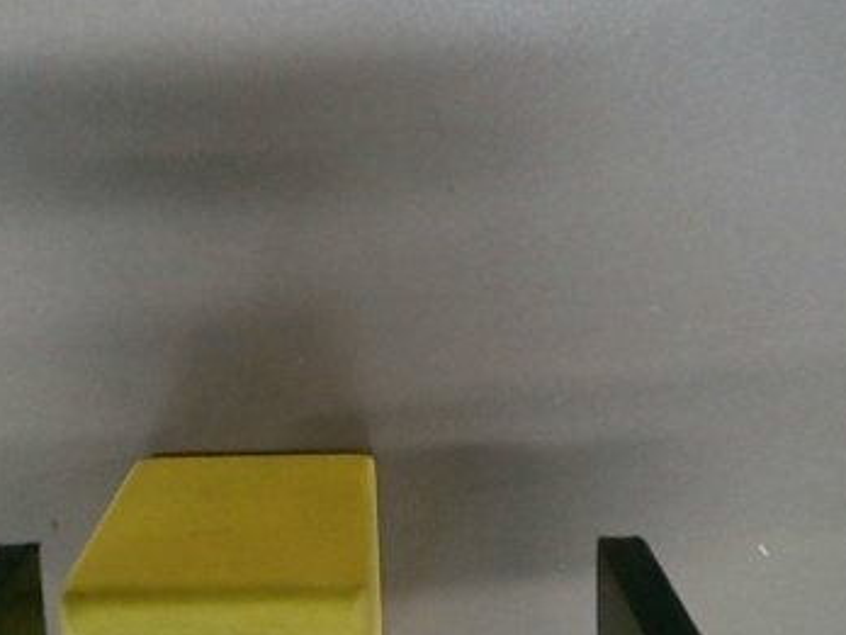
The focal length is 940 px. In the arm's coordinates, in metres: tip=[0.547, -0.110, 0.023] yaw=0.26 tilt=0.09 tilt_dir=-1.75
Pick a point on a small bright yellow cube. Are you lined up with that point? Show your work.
Small bright yellow cube: at (232, 621)
Going straight down, the gripper lands at: (320, 558)
Gap right in the image ≈ -0.012 m
Gap up in the image ≈ 0.000 m
Image right, in the arm's axes = (cos(yaw), sin(yaw)) = (cos(0.26), sin(0.26)) = (0.966, 0.257)
Image up, in the arm's axes = (-sin(yaw), cos(yaw)) = (-0.257, 0.966)
Move = gap right * image right + gap up * image up = -0.012 * (0.966, 0.257) + 0.000 * (-0.257, 0.966) = (-0.012, -0.003) m
New position = tip + move = (0.547, -0.110) + (-0.012, -0.003) = (0.535, -0.113) m
Length of the move = sqrt((-0.012)^2 + (-0.003)^2) = 0.012 m
Lined up (within 0.02 m)? 0.012 < 0.02, so yes
